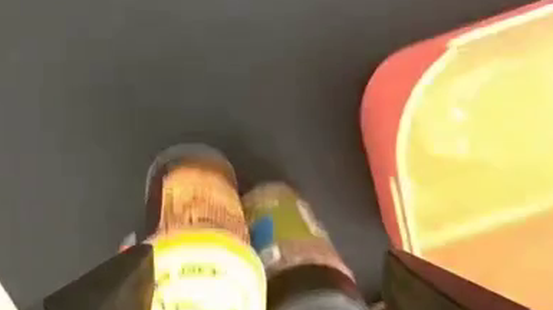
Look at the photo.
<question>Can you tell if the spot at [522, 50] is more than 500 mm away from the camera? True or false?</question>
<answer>False</answer>
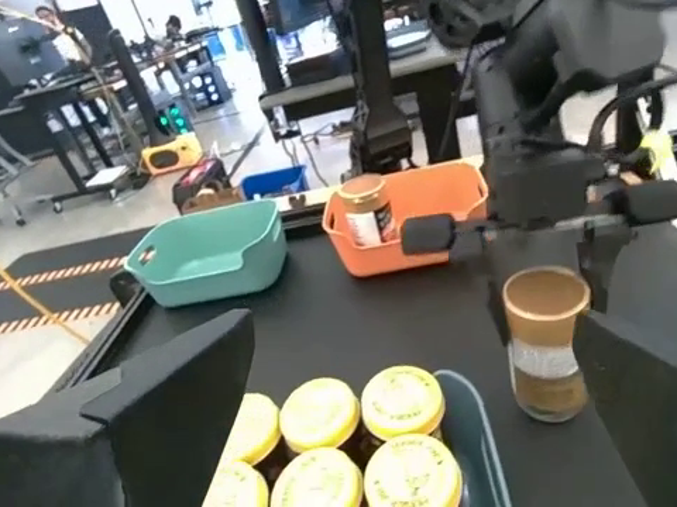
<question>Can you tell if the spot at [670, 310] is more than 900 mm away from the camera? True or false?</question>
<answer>False</answer>
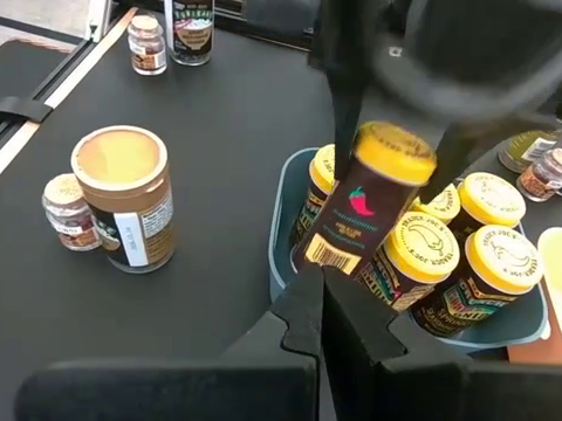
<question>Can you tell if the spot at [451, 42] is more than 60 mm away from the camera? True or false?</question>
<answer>True</answer>
